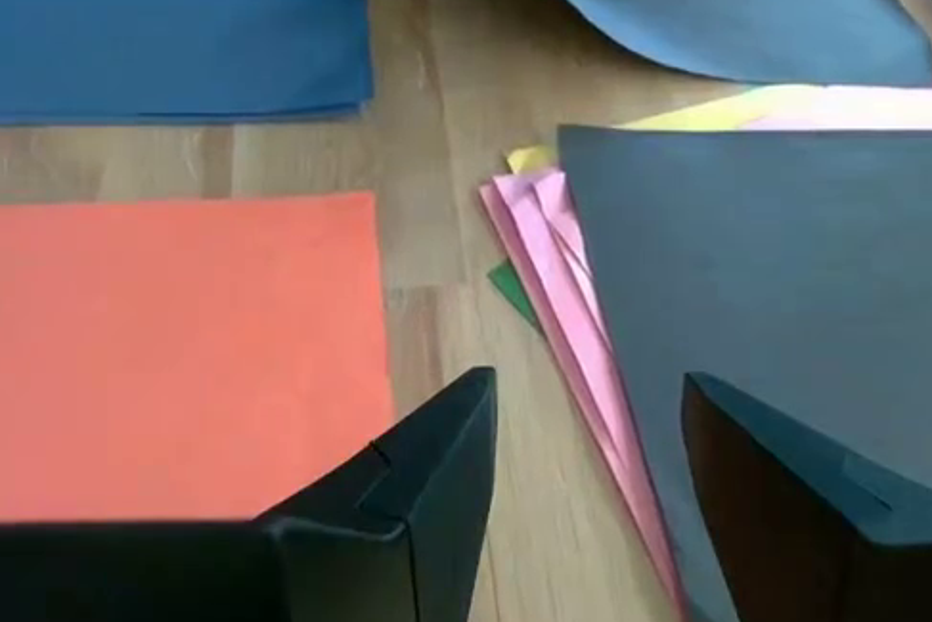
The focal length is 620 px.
Along the gripper's pointing direction, the orange sheet at <155, 339> lies ahead of the fingertips by 94 millimetres.
From the hand's current position, the dark grey sheet at <856, 270> is to the right.
Relative to my fingers, the orange sheet at <155, 339> is on my left.
The approach-axis offset between the TCP and the dark grey sheet at <856, 270> is 188 millimetres.
